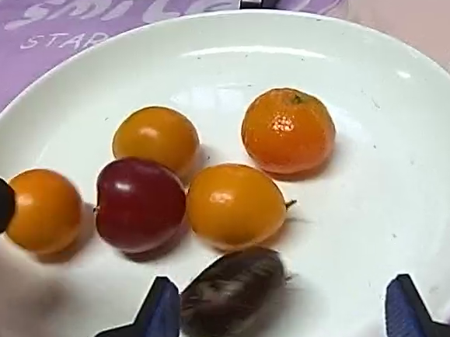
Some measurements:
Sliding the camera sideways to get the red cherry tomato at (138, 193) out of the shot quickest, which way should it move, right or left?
Right.
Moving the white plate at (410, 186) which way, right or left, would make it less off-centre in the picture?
Left.
